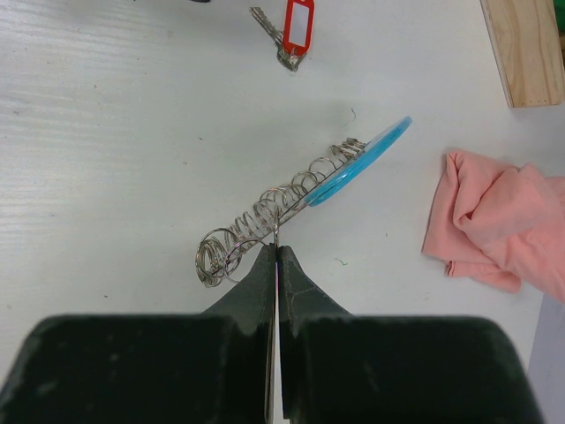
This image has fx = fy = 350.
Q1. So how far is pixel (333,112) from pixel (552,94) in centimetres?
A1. 24.3

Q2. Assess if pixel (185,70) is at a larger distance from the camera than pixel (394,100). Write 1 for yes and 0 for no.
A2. 0

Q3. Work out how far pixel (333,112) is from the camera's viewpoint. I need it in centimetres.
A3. 28.9

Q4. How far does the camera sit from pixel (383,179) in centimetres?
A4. 32.8

